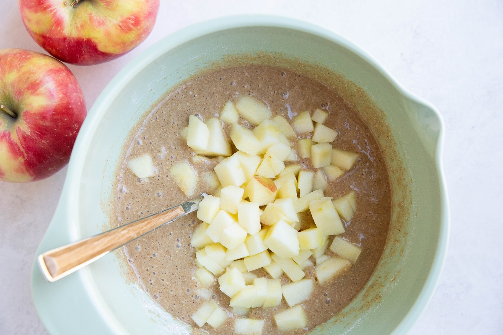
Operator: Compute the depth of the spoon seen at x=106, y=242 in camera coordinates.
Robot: 34.7 cm
